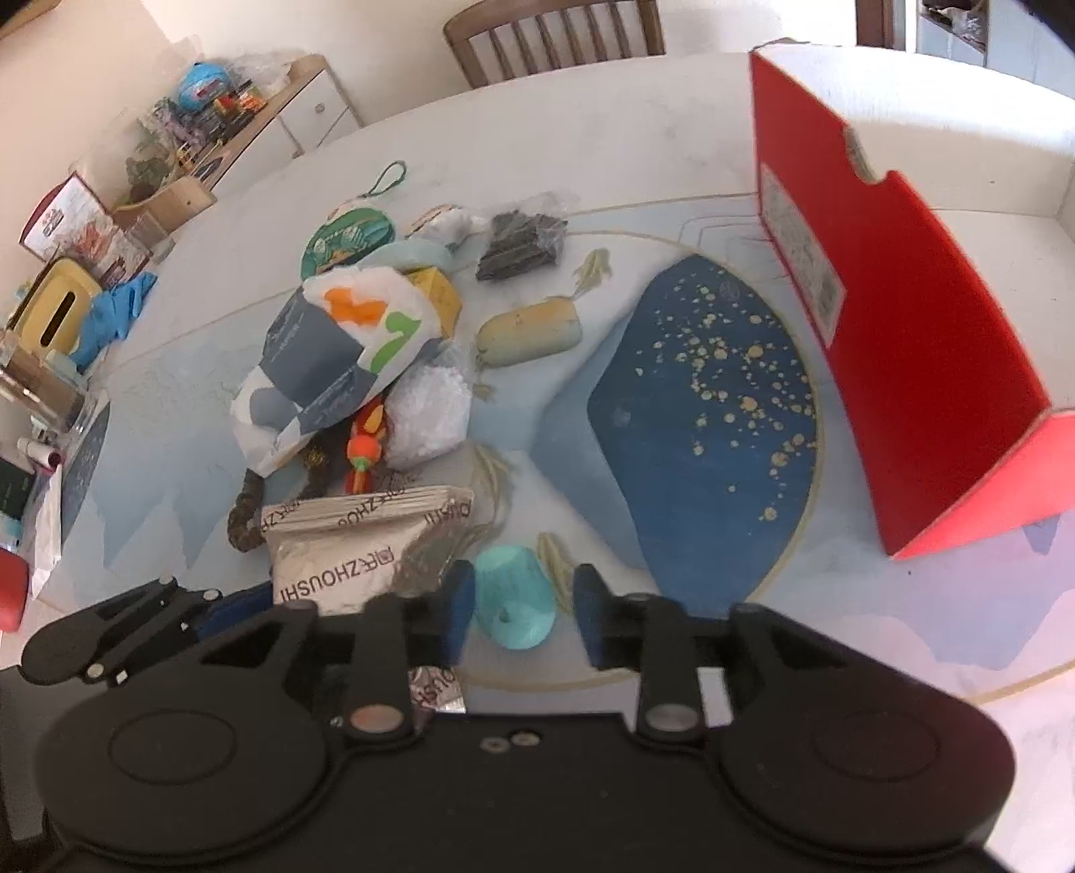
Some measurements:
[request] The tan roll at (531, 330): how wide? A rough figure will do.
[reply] 3 centimetres.
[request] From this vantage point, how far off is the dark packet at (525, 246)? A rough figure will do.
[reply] 26 centimetres.
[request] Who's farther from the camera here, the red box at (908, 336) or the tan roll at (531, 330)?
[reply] The tan roll.
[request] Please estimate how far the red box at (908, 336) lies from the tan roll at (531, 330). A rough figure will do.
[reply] 17 centimetres.
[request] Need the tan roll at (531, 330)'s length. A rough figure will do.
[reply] 5 centimetres.
